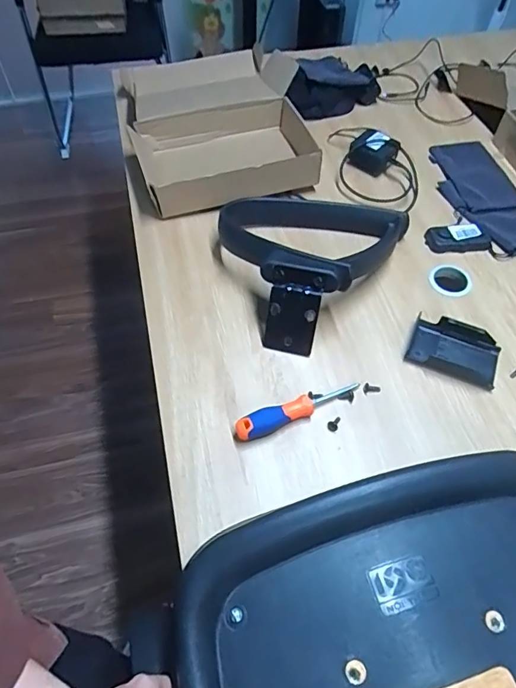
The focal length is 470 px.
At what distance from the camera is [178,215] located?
85.5cm

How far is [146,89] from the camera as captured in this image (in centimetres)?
106.0

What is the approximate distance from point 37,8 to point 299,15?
123.7 centimetres

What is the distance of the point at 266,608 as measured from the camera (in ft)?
1.47

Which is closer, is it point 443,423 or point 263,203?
point 443,423

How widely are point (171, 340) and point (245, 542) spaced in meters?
0.35

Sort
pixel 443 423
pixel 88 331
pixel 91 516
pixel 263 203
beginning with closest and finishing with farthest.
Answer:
pixel 443 423 → pixel 263 203 → pixel 91 516 → pixel 88 331

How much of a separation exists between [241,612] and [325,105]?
102.8cm

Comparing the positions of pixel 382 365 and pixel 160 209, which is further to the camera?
pixel 160 209

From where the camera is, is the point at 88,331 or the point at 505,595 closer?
the point at 505,595

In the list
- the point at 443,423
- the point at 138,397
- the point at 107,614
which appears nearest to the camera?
the point at 443,423

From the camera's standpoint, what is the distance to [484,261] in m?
0.81

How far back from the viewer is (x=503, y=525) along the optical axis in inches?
19.08

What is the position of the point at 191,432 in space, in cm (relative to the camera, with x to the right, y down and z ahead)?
(-9.0, 11.9, 63.4)

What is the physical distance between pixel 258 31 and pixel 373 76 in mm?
1729

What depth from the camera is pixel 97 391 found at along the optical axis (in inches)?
60.80

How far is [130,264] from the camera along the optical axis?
1880 mm

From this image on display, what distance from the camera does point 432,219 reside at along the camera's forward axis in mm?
862

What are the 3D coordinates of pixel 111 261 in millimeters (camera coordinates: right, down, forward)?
(-593, -332, 1887)

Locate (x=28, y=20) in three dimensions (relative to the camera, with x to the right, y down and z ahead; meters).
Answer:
(-0.982, -1.382, 1.997)

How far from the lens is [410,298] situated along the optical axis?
760mm

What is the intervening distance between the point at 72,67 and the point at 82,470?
5.816 ft

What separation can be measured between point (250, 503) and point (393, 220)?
53.3 centimetres
